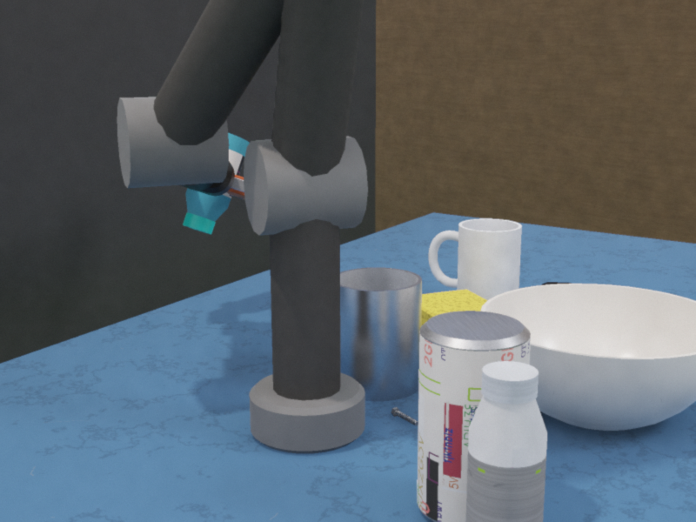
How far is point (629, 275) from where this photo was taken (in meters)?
1.145

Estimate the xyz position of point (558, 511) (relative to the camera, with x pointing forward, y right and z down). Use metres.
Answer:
(0.594, 0.132, 0.158)

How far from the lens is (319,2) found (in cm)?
57.1

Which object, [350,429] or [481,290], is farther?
[481,290]

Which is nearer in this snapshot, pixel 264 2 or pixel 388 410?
pixel 264 2

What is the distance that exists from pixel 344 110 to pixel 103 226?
55.2cm

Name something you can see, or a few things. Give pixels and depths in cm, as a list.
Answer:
- bowl (610,333): 81.5 cm
- mug (482,257): 97.5 cm

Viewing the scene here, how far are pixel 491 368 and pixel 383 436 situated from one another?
0.207m

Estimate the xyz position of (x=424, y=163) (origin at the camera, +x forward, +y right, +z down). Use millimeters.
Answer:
(4518, 367, -467)

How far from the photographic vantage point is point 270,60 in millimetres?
1309

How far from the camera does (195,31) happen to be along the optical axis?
0.631 m

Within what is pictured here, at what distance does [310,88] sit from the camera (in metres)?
0.601

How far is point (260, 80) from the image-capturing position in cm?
129.7

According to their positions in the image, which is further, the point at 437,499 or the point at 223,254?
the point at 223,254

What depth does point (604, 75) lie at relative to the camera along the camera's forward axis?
12.025 feet

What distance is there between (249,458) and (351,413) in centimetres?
7.9

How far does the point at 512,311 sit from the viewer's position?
0.802m

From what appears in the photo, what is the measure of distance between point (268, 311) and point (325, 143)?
1.349ft
